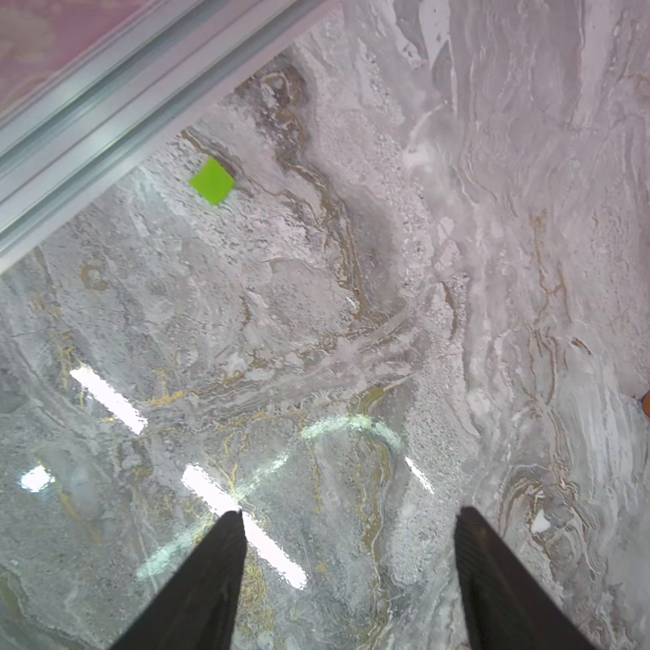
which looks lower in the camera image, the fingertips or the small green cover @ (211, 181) The fingertips.
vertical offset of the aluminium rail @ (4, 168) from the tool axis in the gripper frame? 0.068 m up.
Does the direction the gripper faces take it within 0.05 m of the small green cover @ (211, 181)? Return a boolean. False
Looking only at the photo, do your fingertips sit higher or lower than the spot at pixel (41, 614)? Higher.
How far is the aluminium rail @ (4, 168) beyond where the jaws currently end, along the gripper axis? 0.137 m.
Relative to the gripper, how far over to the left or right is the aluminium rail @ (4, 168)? 0.178 m left.
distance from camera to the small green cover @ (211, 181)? 0.194 m.
